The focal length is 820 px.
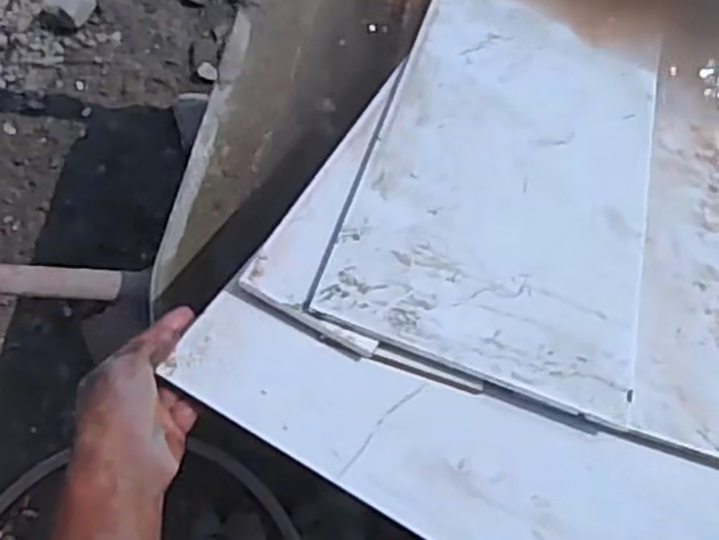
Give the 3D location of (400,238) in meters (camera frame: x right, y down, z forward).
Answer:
(0.031, -0.024, 0.620)

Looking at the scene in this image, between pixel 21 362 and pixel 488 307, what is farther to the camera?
pixel 21 362

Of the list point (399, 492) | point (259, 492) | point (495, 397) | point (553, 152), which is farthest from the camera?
point (259, 492)

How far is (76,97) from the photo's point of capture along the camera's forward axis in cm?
126.7

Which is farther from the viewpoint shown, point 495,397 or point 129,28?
point 129,28

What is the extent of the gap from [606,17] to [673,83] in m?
0.099

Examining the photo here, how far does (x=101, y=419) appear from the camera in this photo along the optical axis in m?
0.487

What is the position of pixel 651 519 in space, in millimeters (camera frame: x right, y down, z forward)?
(196, 167, 570)

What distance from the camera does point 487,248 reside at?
2.084 feet

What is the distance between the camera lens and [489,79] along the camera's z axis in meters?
0.761

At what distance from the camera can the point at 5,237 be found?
4.172 feet

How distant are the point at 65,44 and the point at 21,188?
0.796 ft

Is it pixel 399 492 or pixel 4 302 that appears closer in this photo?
pixel 399 492

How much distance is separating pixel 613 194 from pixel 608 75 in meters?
0.154

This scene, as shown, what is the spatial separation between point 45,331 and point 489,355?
0.933 m

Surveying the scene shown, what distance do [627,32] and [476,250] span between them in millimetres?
368

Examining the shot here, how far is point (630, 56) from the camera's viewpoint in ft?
2.769

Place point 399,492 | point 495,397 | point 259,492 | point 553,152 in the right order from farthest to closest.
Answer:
point 259,492 > point 553,152 > point 495,397 > point 399,492

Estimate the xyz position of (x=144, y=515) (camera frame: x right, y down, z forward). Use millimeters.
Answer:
(-124, 141, 471)

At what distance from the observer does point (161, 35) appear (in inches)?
50.98

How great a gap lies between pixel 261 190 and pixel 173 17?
23.34 inches

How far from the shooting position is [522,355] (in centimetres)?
58.4

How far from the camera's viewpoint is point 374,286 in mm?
591
